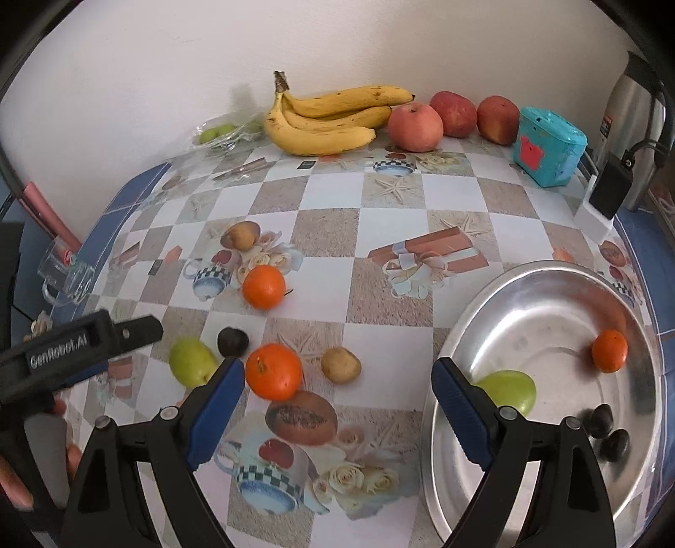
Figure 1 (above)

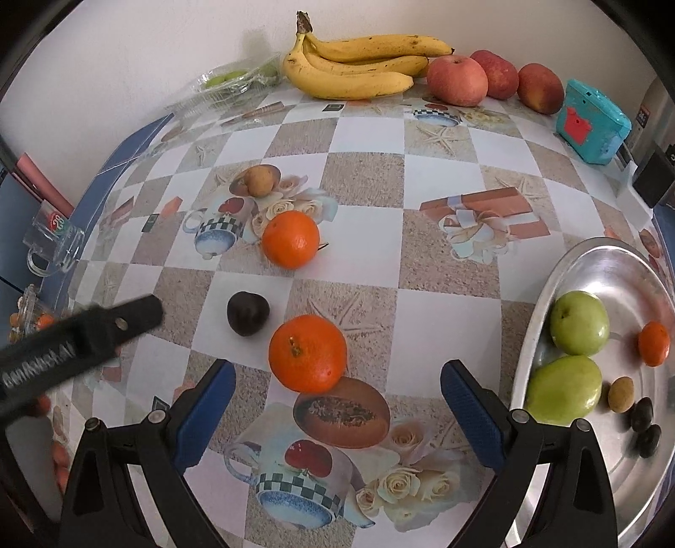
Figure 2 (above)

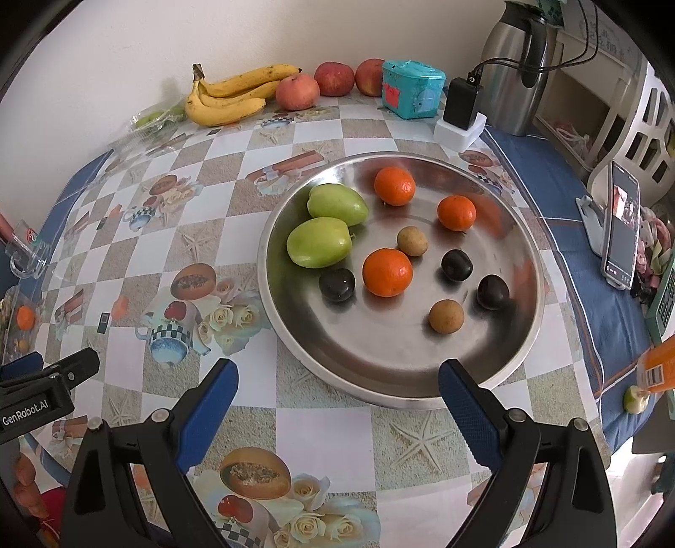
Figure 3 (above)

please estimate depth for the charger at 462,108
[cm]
24
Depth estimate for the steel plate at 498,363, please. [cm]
15
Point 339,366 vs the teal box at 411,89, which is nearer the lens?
point 339,366
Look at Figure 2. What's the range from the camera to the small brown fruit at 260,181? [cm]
18
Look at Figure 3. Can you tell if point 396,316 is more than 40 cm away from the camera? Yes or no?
No.
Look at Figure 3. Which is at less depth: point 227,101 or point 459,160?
point 459,160
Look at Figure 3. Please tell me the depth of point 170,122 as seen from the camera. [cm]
35
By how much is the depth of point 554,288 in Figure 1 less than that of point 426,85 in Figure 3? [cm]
11
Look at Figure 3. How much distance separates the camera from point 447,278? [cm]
21
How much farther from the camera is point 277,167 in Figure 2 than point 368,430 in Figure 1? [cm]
6
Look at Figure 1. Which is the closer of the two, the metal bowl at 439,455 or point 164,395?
metal bowl at 439,455
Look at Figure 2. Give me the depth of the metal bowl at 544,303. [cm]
10
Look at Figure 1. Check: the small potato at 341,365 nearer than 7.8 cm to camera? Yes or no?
No.
